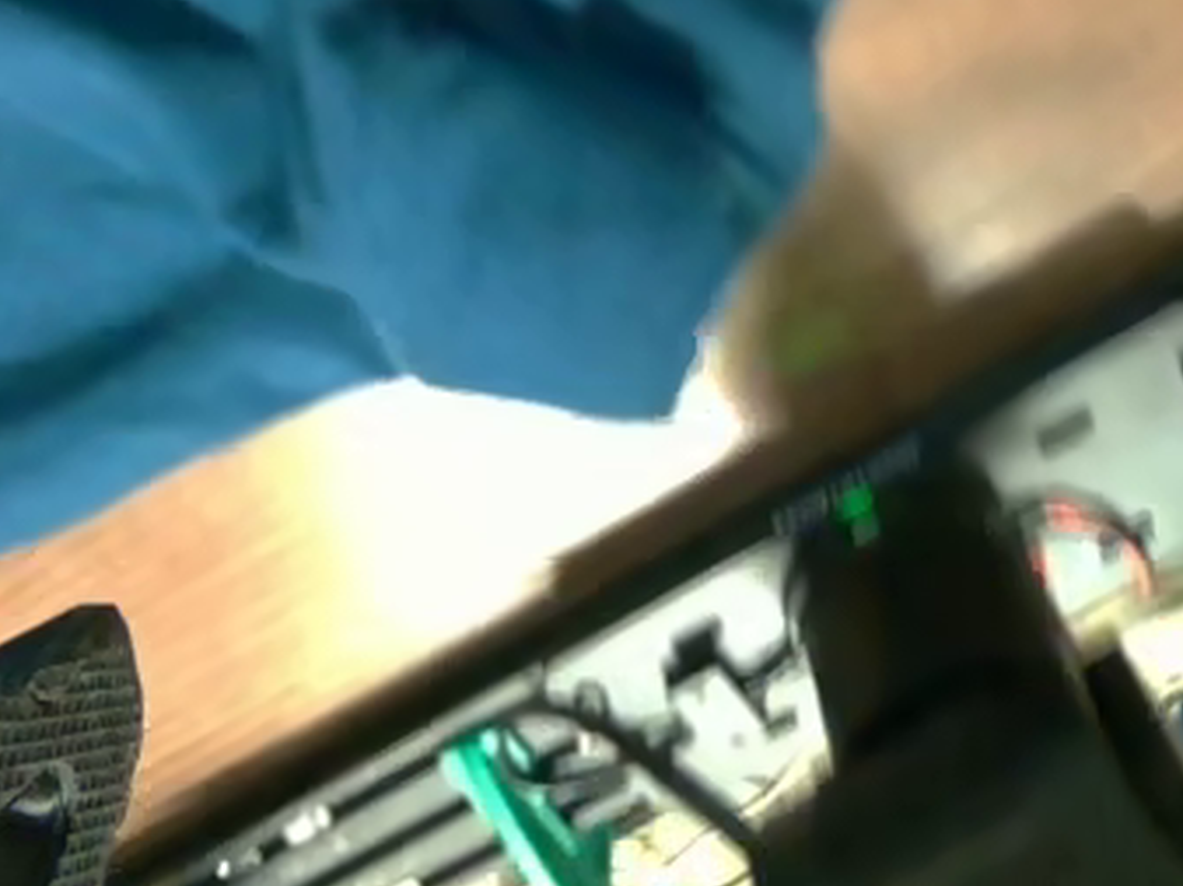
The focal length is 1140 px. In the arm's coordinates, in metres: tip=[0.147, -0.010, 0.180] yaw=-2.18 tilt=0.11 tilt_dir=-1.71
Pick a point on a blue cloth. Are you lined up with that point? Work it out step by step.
Blue cloth: pixel (208, 12)
Where the gripper would land: (632, 204)
Offset right in the picture ≈ -0.094 m
Offset up in the picture ≈ 0.031 m
Picture right, in the arm's axes = (cos(yaw), sin(yaw)) = (cos(-2.18), sin(-2.18)) = (-0.572, -0.820)
Picture up, in the arm's axes = (-sin(yaw), cos(yaw)) = (0.820, -0.572)
Move = offset right · picture right + offset up · picture up = -0.094 · (-0.572, -0.820) + 0.031 · (0.820, -0.572) = (0.079, 0.059) m
New position = tip + move = (0.147, -0.010) + (0.079, 0.059) = (0.226, 0.049) m
Distance to move = √(0.079² + 0.059²) = 0.099 m
Lined up (within 0.02 m)? 0.099 ≥ 0.02, so no
